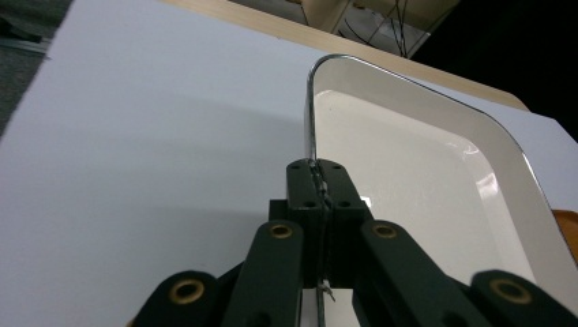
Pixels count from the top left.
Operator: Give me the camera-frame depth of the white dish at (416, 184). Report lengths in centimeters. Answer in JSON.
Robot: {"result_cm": 16.1}
